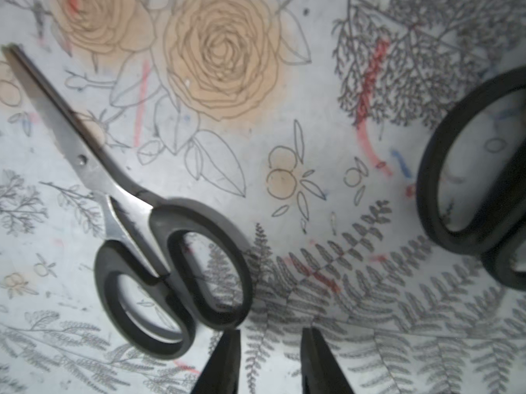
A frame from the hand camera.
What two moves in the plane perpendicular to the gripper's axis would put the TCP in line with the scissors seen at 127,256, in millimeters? Move 56 mm left and 23 mm up.
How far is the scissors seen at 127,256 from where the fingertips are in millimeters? That's about 62 mm.
